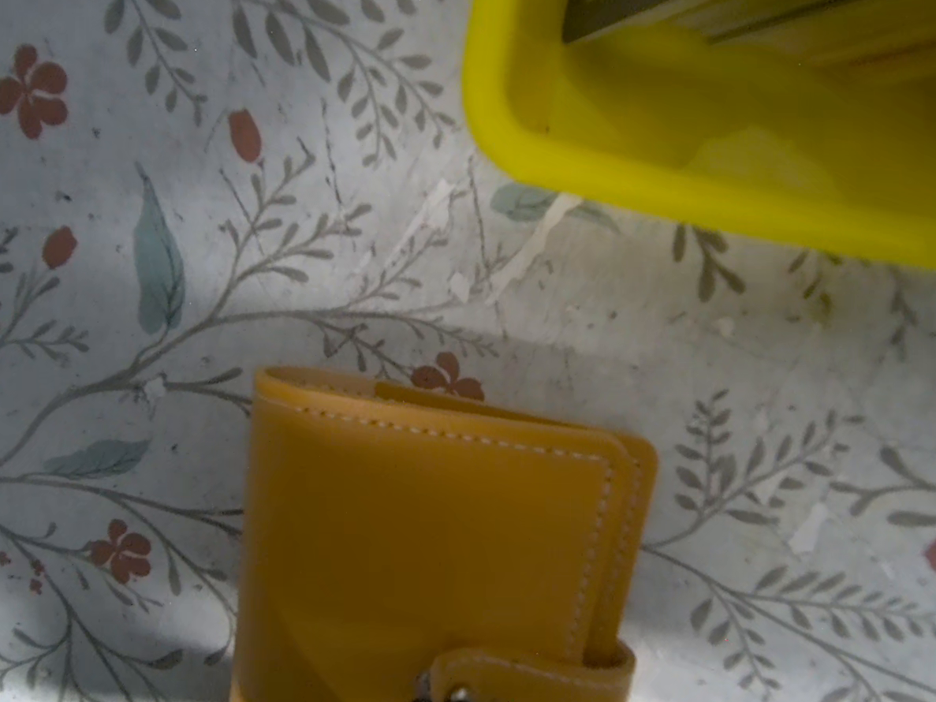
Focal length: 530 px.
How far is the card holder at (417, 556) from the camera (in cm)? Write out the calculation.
Real size ≈ 8.0 cm
Edge pixels: (238, 613), (634, 657)
Size in pixels = √((634 − 238)² + (657 − 613)²) = 398 px
Depth = focal length × real size ÷ size in pixels = 530 × 8.0 ÷ 398 = 10.7 cm
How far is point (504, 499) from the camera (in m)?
0.094
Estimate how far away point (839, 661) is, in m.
0.109
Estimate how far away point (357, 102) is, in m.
0.103
